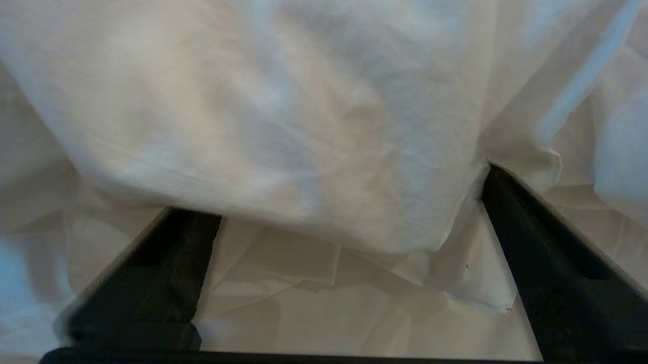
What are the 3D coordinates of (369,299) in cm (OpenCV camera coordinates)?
(2.4, 5.7, 16.9)

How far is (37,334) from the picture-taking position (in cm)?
15.3

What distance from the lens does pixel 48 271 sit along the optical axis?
148 millimetres

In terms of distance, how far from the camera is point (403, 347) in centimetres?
19.5

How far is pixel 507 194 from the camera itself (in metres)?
0.097

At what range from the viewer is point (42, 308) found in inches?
5.96

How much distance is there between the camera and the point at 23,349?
0.502 ft

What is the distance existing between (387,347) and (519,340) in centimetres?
8.6

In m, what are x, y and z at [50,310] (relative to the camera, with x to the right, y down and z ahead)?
(-0.125, 0.057, 0.151)

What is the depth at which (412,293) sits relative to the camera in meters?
0.169

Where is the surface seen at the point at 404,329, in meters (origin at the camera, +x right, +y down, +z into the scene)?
(0.045, 0.080, 0.184)

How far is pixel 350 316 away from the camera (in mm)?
172

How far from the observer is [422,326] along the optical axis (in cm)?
18.5
